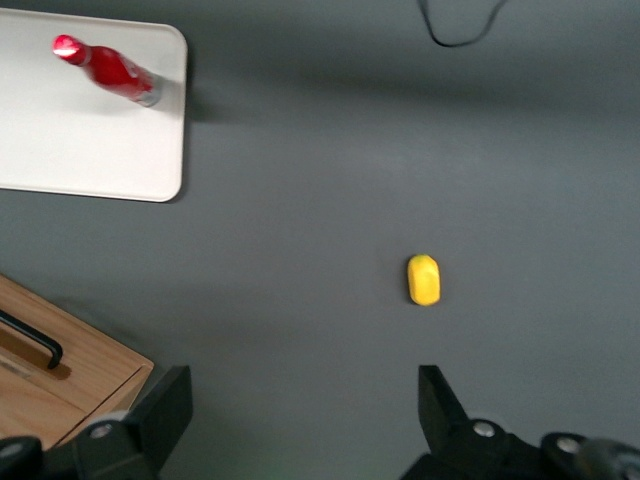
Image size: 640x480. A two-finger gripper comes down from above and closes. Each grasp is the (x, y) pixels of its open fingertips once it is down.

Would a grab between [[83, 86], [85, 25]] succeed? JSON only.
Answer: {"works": true}

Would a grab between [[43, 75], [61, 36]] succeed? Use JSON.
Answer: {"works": false, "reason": "slips"}

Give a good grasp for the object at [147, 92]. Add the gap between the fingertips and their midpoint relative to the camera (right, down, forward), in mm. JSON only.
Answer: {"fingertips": [[81, 80], [99, 41]], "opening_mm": 49, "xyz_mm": [-275, -211, 447]}

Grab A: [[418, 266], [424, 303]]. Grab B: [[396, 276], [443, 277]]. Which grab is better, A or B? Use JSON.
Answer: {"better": "B", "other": "finger_hits_object"}

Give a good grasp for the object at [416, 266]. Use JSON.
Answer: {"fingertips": [[403, 291], [440, 267]]}

